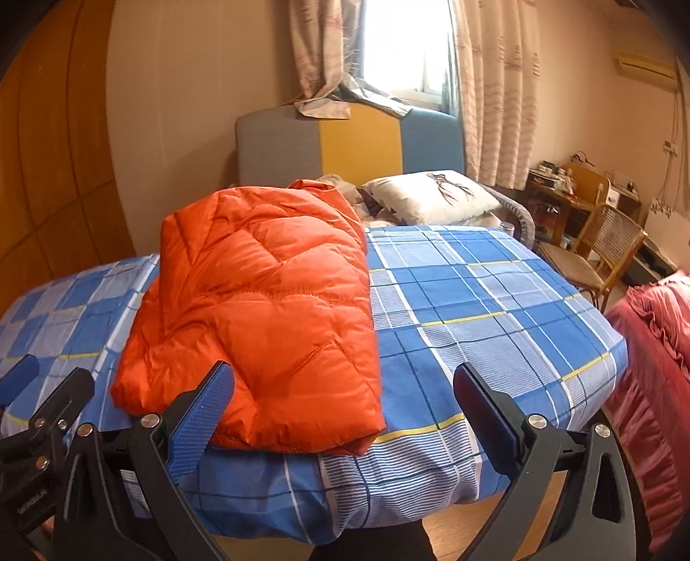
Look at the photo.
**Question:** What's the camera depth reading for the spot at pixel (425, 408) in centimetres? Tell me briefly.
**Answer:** 25.4 cm, roughly.

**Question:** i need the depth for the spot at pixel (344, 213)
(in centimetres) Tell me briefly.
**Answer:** 37.7 cm.

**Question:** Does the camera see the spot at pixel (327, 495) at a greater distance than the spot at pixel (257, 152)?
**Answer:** no

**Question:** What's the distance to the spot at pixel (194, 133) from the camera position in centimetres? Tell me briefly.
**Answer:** It's roughly 114.4 cm from the lens.

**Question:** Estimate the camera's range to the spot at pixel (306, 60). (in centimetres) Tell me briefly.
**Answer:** The spot at pixel (306, 60) sits about 91.3 cm away.

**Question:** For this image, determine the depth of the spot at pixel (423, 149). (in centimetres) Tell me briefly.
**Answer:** The depth is 115.2 cm.

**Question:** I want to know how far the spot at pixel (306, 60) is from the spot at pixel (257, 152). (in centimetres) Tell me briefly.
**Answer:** Around 50.4 cm.

